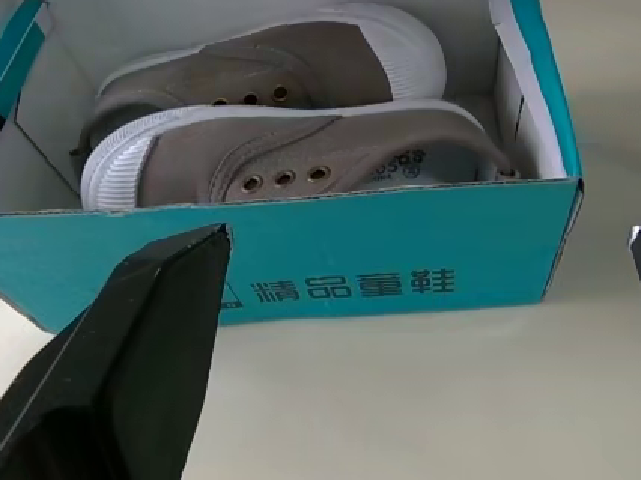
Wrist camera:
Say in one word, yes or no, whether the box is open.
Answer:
Yes
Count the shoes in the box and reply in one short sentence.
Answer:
There are two shoes in the box.
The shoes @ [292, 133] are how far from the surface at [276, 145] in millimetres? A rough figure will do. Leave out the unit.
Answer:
8
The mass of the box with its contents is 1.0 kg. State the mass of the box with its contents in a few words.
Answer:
1.0 kg
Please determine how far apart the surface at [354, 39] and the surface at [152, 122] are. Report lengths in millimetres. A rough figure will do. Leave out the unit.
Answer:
92
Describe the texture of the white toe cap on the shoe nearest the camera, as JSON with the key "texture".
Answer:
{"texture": "ribbed"}
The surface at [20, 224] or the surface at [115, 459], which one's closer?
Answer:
surface at [115, 459]
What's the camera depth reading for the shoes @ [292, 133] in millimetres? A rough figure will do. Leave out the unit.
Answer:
226
